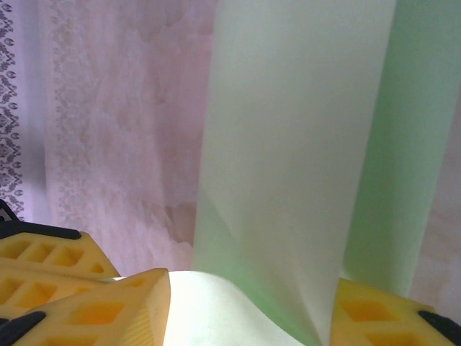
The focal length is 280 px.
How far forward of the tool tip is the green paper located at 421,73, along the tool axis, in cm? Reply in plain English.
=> Only counting the approach direction, the green paper located at 421,73 is forward of the fingertip plane by 0.7 cm.
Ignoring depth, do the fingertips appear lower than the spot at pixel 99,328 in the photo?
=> No.
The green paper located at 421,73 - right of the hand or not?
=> yes
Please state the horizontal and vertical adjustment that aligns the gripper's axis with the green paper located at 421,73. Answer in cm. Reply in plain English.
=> The in-plane displacement from the gripper axis to the green paper located at 421,73 amounts to 4.8 cm to the right and 6.5 cm up.
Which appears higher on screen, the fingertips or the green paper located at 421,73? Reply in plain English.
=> In the photo, the green paper located at 421,73 appears higher than the fingertips.
